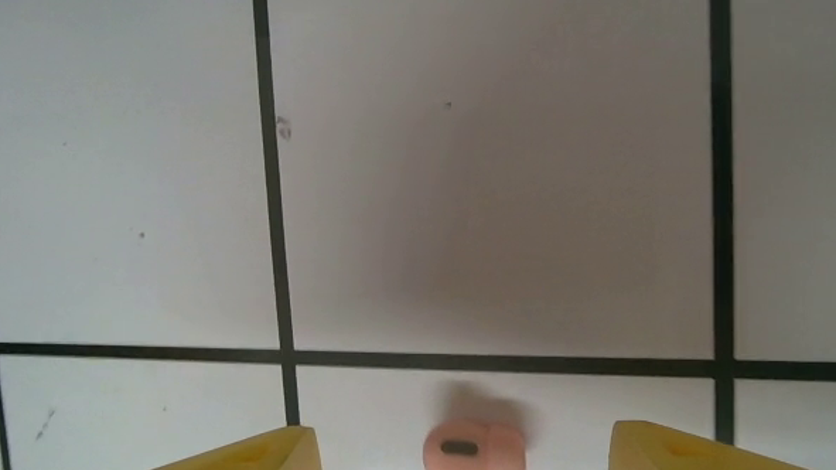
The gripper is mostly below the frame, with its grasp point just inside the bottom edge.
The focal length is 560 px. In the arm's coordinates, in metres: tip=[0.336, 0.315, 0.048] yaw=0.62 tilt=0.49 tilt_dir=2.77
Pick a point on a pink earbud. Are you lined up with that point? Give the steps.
Pink earbud: at (475, 456)
Where the gripper would land: (504, 391)
Error right in the picture ≈ -0.005 m
Error up in the picture ≈ -0.012 m
Picture right, in the arm's axes = (cos(yaw), sin(yaw)) = (cos(0.62), sin(0.62)) = (0.814, 0.581)
Picture up, in the arm's axes = (-sin(yaw), cos(yaw)) = (-0.581, 0.814)
Move = error right × picture right + error up × picture up = -0.005 × (0.814, 0.581) + (-0.012) × (-0.581, 0.814) = (0.003, -0.013) m
Target = tip + move = (0.336, 0.315) + (0.003, -0.013) = (0.339, 0.302) m
Distance to move = √(0.003² + (-0.013)²) = 0.013 m
Lined up (within 0.02 m)? 0.013 < 0.02, so yes
